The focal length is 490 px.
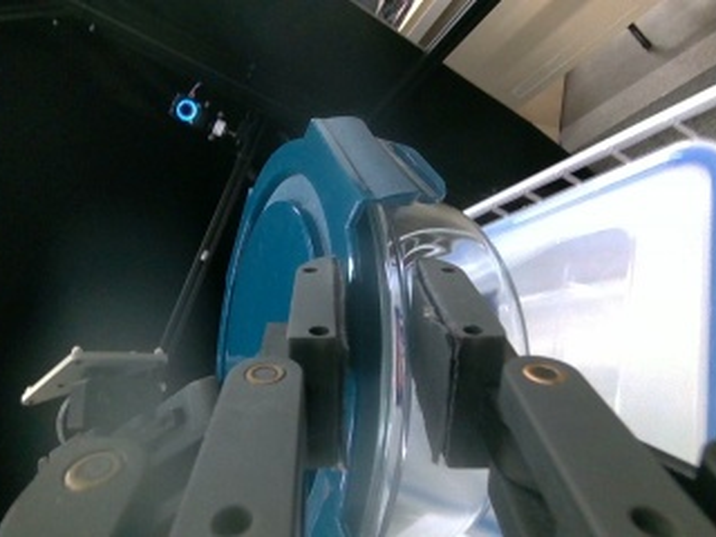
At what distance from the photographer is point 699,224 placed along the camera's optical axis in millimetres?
136

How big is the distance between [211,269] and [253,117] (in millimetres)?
509

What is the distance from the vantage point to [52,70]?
1177 millimetres

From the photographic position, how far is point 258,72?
138.2 centimetres

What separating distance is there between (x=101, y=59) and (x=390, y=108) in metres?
0.803

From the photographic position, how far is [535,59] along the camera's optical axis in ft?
5.174

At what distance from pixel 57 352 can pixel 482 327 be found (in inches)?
47.84

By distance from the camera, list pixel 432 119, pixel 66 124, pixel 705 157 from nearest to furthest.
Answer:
pixel 705 157
pixel 66 124
pixel 432 119

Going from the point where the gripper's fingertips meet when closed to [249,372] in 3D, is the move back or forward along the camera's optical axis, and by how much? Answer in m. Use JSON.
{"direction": "back", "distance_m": 0.042}

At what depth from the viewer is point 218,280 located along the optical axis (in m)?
1.282

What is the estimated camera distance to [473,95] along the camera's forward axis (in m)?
1.546

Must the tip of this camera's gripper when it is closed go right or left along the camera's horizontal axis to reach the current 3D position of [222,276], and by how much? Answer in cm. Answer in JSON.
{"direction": "left", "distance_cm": 36.8}

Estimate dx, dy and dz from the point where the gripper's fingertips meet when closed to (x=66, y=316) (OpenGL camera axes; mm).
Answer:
(-676, -103, -966)

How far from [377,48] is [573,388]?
4.663 feet

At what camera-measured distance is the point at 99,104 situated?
1.232 meters

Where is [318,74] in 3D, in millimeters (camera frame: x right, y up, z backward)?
(-114, 557, -1391)

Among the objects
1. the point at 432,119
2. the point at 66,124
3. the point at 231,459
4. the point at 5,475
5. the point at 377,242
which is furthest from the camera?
the point at 432,119

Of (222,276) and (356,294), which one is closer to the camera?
(356,294)

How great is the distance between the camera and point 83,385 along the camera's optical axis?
27.4 centimetres

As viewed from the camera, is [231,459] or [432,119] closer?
[231,459]

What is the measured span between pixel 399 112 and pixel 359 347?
1.423 m

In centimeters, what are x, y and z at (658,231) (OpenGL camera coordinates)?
(8.8, 1.1, -14.7)

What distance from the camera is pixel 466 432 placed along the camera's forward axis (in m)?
0.081

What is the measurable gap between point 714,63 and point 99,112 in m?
1.696

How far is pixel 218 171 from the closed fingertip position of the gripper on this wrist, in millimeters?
1362

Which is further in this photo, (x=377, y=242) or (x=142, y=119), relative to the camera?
(x=142, y=119)

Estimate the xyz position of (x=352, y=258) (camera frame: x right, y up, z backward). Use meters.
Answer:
(-0.001, 0.002, -0.108)
